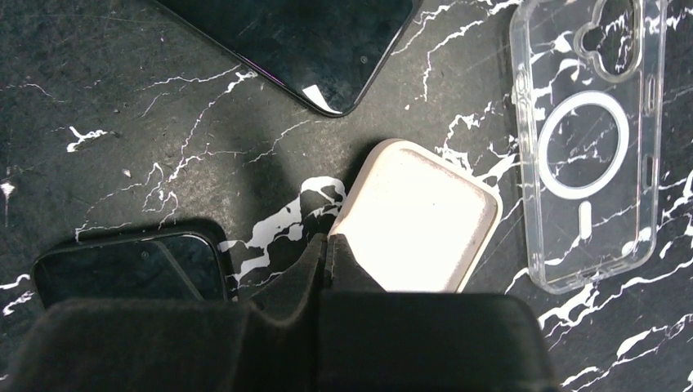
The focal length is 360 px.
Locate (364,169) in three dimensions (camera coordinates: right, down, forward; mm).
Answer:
(7, -13, 155)

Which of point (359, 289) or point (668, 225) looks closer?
point (359, 289)

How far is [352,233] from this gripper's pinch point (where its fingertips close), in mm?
17

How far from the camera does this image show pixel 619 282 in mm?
213

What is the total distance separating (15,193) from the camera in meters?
0.136

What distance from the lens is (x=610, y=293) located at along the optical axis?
21.3 centimetres

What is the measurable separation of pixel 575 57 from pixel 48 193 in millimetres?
242

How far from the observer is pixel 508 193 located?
183 millimetres

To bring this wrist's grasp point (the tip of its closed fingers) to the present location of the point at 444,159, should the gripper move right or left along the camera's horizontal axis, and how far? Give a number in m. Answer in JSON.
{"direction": "right", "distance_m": 0.051}

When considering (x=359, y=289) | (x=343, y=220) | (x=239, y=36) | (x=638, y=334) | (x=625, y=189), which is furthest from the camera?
(x=638, y=334)

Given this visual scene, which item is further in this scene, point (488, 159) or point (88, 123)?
point (488, 159)

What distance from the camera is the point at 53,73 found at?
130 millimetres

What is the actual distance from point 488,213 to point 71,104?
186mm

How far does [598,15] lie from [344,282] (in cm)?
18.3

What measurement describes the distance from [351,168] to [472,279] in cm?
9.1

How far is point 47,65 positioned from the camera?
5.10 inches

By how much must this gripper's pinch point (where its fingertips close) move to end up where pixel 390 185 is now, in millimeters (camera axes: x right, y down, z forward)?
(27, -24, 11)

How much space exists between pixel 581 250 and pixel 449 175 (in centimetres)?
10.0

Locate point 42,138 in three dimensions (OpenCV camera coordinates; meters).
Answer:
(-0.117, -0.023, 0.134)

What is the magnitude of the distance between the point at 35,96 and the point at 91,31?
3.2 cm

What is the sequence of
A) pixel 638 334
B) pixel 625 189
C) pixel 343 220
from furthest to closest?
pixel 638 334, pixel 625 189, pixel 343 220

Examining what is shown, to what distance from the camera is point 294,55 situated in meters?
0.136

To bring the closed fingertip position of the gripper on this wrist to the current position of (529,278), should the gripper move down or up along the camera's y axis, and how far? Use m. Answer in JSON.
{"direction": "down", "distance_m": 0.027}

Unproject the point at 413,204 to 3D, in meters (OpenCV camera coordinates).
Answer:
(0.031, 0.002, 0.166)

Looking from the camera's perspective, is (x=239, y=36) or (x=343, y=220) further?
(x=343, y=220)

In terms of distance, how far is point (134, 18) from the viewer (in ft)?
0.432

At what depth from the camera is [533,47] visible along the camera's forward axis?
167 millimetres
